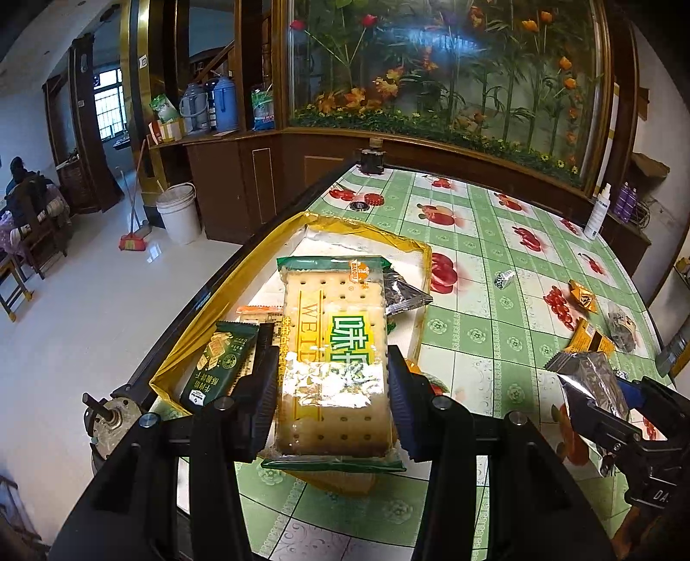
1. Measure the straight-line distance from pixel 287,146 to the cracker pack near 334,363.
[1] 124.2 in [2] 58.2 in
[2]
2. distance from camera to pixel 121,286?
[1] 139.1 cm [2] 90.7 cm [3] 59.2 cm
[1]
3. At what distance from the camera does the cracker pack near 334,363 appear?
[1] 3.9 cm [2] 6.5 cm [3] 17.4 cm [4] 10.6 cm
[4]
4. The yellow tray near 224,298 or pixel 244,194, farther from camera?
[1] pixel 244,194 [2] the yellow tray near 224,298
[1]
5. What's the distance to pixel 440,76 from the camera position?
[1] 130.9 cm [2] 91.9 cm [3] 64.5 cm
[2]
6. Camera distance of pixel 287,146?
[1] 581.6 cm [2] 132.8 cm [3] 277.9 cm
[2]
